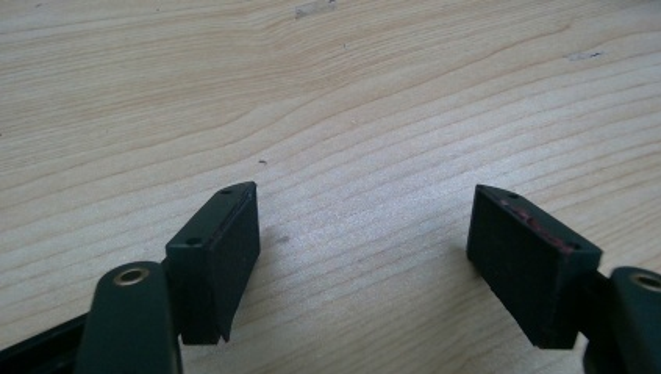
Query: Please report the distance between the lens and pixel (310, 74).
Result: About 14.7 cm from the camera.
Query: Please report the distance between the lens and pixel (236, 83).
Result: About 14.4 cm from the camera.
Query: Please report the distance between the lens and pixel (177, 75).
Result: About 14.6 cm from the camera.
Query: Please report the distance between the lens and pixel (203, 79).
Result: About 14.6 cm from the camera.
Query: Please report the distance between the lens and pixel (72, 66).
Result: About 14.9 cm from the camera.
Query: Please report the distance between the lens and pixel (246, 41).
Result: About 15.7 cm from the camera.
